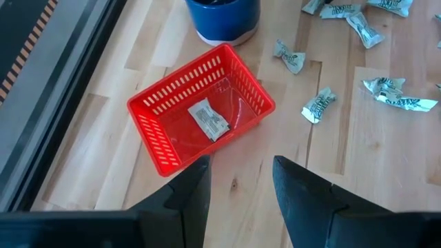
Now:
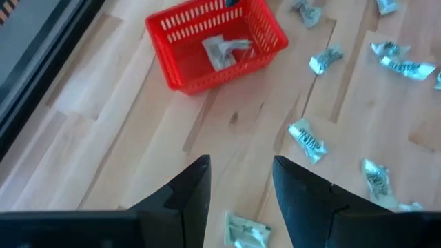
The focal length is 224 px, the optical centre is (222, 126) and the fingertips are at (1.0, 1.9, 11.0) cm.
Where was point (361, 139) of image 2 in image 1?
[374, 188]
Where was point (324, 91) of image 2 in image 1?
[323, 140]
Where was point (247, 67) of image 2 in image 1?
[240, 131]
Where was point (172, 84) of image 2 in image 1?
[162, 169]
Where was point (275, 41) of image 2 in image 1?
[262, 101]
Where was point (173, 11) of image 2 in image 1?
[154, 88]
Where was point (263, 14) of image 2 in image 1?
[244, 74]
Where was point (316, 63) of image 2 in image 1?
[309, 113]
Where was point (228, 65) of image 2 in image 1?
[220, 129]
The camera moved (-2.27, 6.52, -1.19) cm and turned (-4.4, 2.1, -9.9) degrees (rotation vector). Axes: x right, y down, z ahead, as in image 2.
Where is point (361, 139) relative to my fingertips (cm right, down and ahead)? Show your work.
Match in image 1: (374, 188)
Lens distortion: small
With the camera's turn undone = (374, 188) rotated by (4.4, -2.1, 9.9) degrees = (348, 192)
Shift in y = 192 - 139 = 53 px
Pixels from centre = 192 - 126 = 66 px
Depth = (focal length * move down - pixels from centre * move ahead) / shift = (224 * 6.52 - 66 * (-1.19)) / 53 = (1460.48 - (-78.54)) / 53 = 1539.02 / 53 = 29.0 cm
Right of the camera ~ 18.2 cm
Down from the camera ~ 1.7 cm
From the fingertips = (right, down, depth) - fingertips = (18.2, 1.7, 29.0) - (1.0, 1.9, 11.0) = (17.2, -0.2, 18.0) cm
Between the fingers? no
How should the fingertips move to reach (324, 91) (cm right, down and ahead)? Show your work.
Match in image 1: (323, 140)
Lens distortion: small
With the camera's turn undone = (323, 140) rotated by (4.4, -2.1, 9.9) degrees = (311, 139)
Shift in y = 139 - 91 = 48 px
Pixels from centre = 139 - 126 = 13 px
Depth = (focal length * move down - pixels from centre * move ahead) / shift = (224 * 6.52 - 13 * (-1.19)) / 48 = (1460.48 - (-15.47)) / 48 = 1475.95 / 48 = 30.7 cm
Right of the camera = (x - centre x) * depth / focal length = (324 - 222) * 30.7 / 224 = 14.0 cm
Down from the camera = (y - centre y) * depth / focal length = (91 - 126) * 30.7 / 224 = -4.8 cm
From the fingertips = (right, down, depth) - fingertips = (14.0, -4.8, 30.7) - (1.0, 1.9, 11.0) = (13.0, -6.7, 19.7) cm
Between the fingers? no
